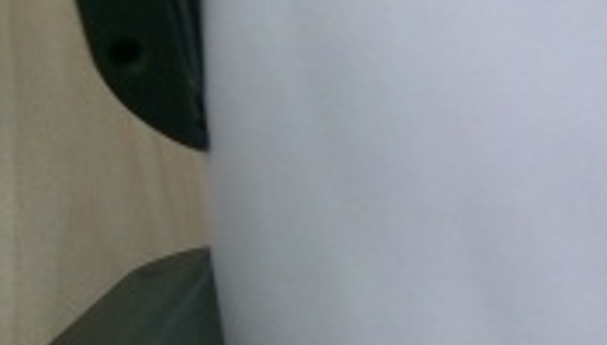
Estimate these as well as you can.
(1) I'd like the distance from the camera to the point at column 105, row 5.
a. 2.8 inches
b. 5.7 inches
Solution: a
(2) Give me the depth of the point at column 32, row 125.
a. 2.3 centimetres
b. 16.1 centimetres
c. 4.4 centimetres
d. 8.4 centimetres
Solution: b
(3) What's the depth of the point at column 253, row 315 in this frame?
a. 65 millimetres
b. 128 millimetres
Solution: a
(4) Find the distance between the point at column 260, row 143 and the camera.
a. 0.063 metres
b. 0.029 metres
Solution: a
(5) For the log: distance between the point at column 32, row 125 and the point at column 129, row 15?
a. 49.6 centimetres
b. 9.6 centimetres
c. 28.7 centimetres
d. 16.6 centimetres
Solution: b
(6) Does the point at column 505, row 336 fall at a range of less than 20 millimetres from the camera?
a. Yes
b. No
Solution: b
